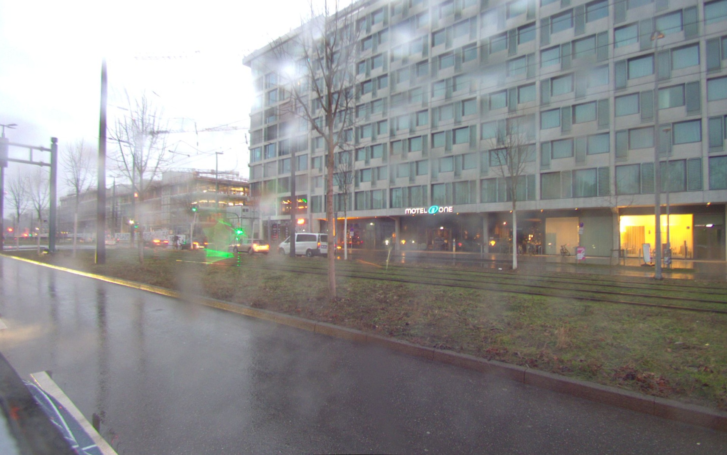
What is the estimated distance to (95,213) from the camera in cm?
1751

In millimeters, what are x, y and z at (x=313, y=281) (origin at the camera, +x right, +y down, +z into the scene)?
(-1294, 1564, 10984)

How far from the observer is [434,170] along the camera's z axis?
4226 cm

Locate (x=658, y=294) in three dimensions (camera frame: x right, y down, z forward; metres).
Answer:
(6.74, 1.49, 8.47)

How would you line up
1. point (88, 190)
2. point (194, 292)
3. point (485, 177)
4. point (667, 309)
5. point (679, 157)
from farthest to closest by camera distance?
point (485, 177) > point (679, 157) > point (88, 190) > point (194, 292) > point (667, 309)

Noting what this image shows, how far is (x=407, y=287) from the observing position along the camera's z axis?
376 inches

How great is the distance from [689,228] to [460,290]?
31370mm

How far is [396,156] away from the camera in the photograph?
45.6m

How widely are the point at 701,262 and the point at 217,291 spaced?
35862mm

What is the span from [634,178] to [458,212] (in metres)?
15.2

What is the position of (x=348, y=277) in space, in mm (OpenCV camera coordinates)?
(-279, 1582, 11933)

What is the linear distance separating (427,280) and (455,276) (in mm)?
1733

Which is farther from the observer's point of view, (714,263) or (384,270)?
(714,263)

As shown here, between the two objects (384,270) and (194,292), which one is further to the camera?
(384,270)

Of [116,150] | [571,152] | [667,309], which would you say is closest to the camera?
[667,309]

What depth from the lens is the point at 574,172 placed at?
33194mm

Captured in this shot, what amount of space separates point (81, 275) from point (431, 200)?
3432cm

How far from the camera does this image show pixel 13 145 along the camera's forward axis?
22683 millimetres

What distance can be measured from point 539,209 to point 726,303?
2938cm

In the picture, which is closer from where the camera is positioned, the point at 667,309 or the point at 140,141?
the point at 667,309

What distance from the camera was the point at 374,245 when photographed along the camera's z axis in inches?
1979

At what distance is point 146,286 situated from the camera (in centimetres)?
1007

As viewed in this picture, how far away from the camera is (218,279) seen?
11561mm
